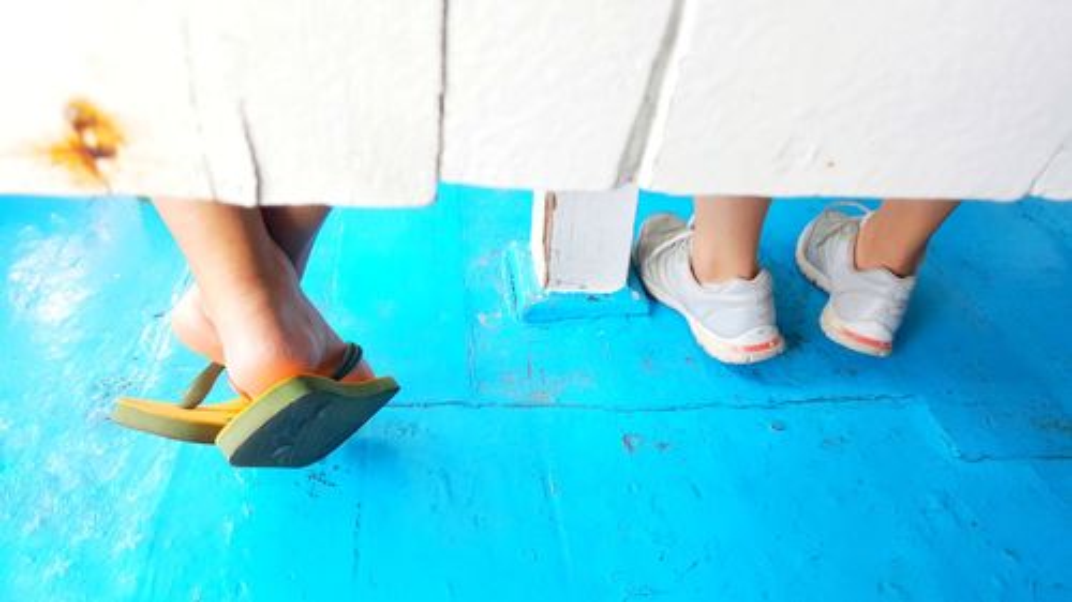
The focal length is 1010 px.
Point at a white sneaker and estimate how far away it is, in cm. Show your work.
Position in the image: (708, 305)
Edges: (642, 234), (772, 356)
Span in the image = sqrt((772 - 642)^2 + (356 - 234)^2) = 178 px
Actual span ≈ 17.5 cm
Depth = focal length * actual span / span in the image = 1010 * 17.5 / 178 = 99.3 cm
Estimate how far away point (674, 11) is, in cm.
43.8
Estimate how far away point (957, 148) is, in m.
0.483
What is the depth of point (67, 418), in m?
0.860
